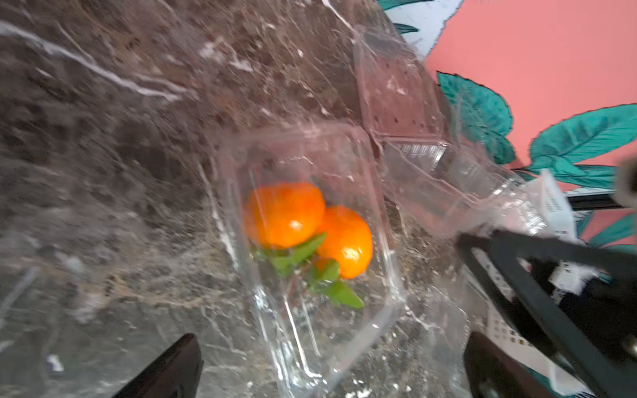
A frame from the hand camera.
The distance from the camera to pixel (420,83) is 43.4 centimetres.
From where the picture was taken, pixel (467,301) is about 46.5 centimetres away.
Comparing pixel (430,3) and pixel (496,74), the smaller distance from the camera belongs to pixel (430,3).
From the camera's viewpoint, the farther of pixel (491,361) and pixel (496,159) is pixel (496,159).
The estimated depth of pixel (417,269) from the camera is 37.9 centimetres.
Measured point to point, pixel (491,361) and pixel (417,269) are 31.5 centimetres apart.
